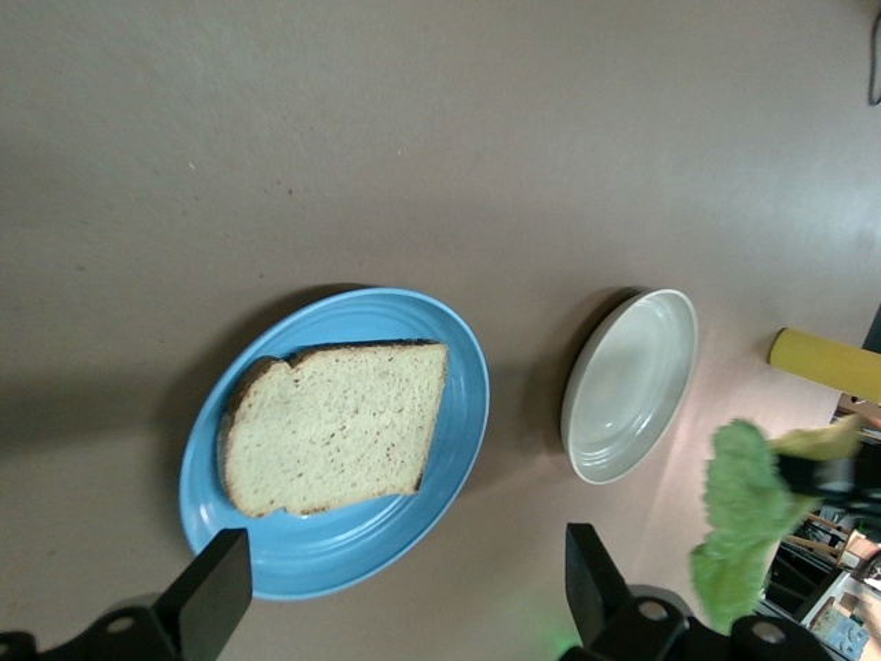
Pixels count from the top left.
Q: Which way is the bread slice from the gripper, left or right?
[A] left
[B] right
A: [A]
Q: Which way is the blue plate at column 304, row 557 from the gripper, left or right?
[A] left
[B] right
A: [A]
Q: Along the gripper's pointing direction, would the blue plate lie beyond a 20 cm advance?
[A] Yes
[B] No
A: [B]
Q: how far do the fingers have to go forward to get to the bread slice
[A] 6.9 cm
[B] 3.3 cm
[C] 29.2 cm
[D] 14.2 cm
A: [D]
